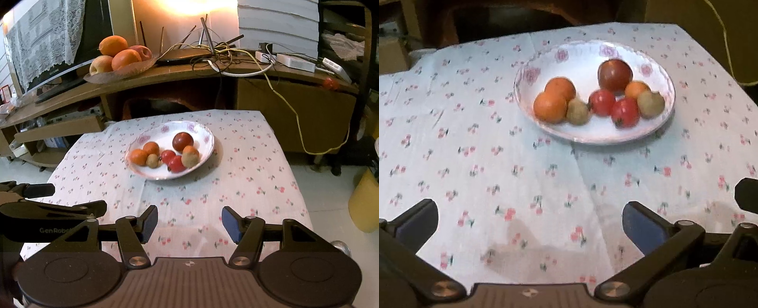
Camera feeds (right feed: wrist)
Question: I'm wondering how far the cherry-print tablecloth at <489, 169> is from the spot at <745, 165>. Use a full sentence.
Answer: The distance from the spot at <745, 165> to the cherry-print tablecloth at <489, 169> is 27.9 cm.

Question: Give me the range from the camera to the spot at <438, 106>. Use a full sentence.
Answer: From the lens, the spot at <438, 106> is about 33.2 cm away.

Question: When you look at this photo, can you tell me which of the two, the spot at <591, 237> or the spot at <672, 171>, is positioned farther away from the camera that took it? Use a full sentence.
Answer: Measured from the camera, the farther of the spot at <591, 237> and the spot at <672, 171> is the spot at <672, 171>.

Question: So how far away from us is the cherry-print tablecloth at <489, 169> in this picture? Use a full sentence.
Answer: The cherry-print tablecloth at <489, 169> sits 27.8 cm from the camera.

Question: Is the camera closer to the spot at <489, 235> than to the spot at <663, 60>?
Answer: Yes

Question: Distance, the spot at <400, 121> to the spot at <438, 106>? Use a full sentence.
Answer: Going straight from the spot at <400, 121> to the spot at <438, 106> covers 5.3 cm.

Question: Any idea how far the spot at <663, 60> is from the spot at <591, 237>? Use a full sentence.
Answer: A straight line from the spot at <663, 60> to the spot at <591, 237> would be 29.3 cm long.

